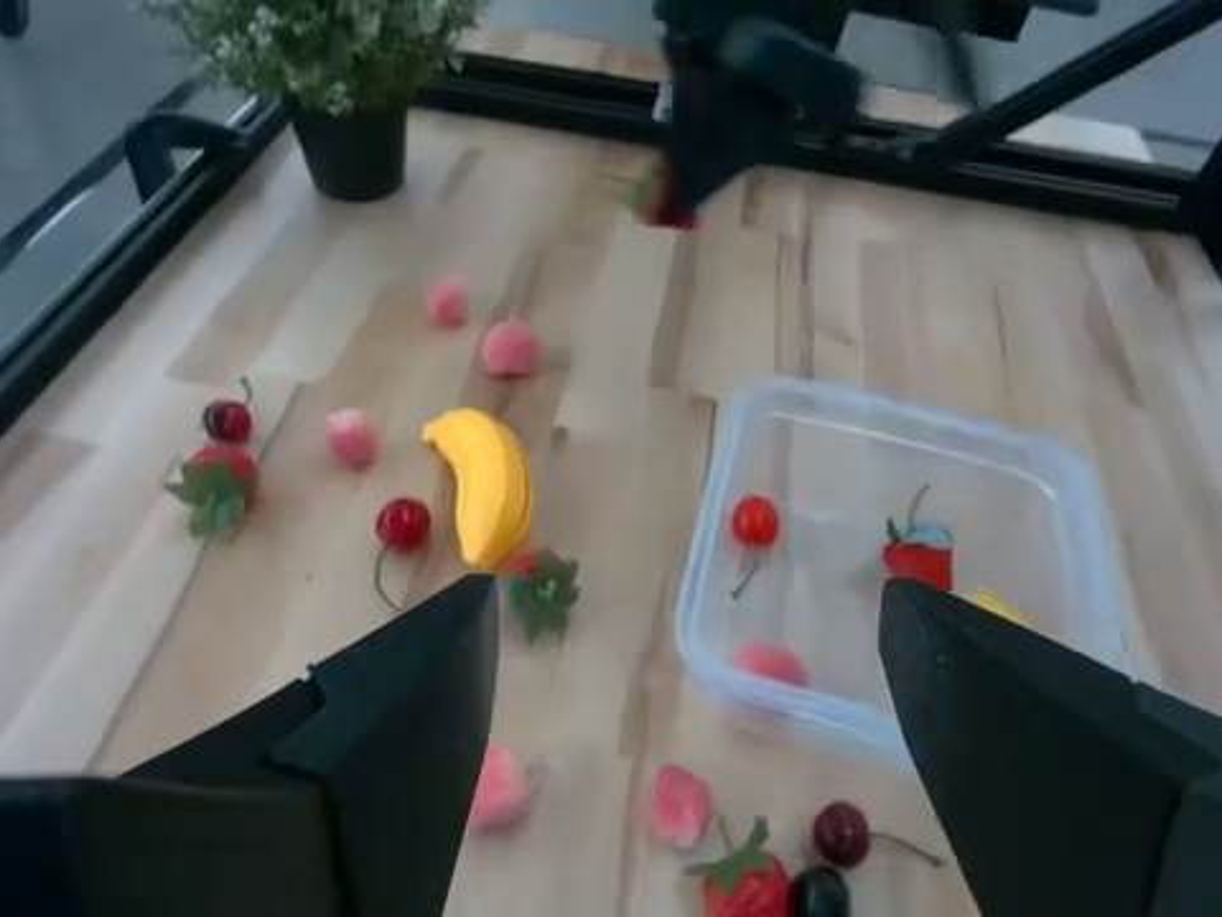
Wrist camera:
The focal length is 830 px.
Question: Which edge of the image, right or left, should be trimmed inward to remove the strawberry at [217, 482] while keeping the pink berry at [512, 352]?
Answer: Left

Question: With scissors working down from the picture's top, which of the cherry at [403, 518] or the pink berry do they reach first?
Answer: The pink berry

Question: Quick one: tapping the pink berry to move it farther from the strawberry at [217, 482]. left or right side, as seen in the image?
Answer: Left

Question: Which side of the frame should the arm head for if it wants to touch the cherry at [403, 518]: right or left?
Answer: Left

